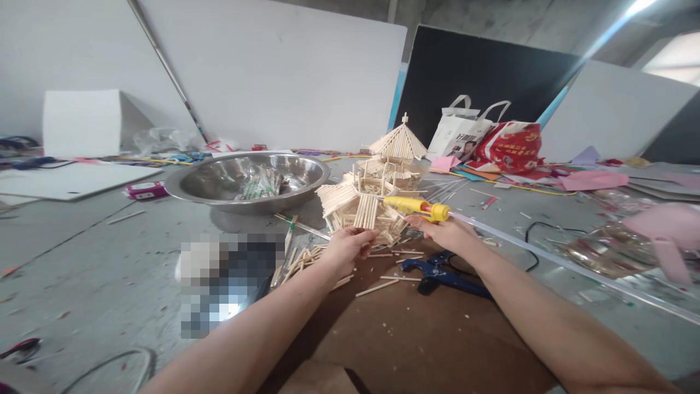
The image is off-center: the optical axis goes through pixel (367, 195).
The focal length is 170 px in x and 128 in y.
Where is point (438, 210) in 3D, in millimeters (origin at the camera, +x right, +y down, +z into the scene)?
(90, 25, 220)

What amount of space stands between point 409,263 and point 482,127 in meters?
0.796

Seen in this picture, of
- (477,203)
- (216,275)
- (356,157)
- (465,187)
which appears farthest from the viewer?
(356,157)

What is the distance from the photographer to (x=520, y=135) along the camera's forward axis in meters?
0.682

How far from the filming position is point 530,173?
2.665 ft

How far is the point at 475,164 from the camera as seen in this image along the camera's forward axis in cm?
85.6

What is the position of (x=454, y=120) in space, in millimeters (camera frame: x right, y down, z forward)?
(379, -433, 759)

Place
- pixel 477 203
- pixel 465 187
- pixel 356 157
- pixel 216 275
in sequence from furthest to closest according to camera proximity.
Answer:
pixel 356 157
pixel 465 187
pixel 477 203
pixel 216 275

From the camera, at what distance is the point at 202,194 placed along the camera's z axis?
1.306 feet

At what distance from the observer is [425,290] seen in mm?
285

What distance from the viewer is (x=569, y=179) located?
755mm

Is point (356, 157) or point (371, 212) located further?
point (356, 157)

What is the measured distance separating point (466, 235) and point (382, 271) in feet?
0.576

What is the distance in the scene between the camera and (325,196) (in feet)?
1.165

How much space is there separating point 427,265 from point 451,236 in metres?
0.134

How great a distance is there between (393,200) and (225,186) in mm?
428

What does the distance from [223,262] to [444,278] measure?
37.0 centimetres

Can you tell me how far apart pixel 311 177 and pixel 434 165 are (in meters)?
0.570

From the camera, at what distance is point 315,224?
1.339 ft

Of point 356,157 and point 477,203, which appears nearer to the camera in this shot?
point 477,203

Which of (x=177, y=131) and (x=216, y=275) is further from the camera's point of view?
(x=177, y=131)

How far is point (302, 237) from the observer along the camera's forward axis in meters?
0.368

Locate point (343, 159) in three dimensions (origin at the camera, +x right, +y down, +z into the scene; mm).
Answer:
(-113, -218, 801)
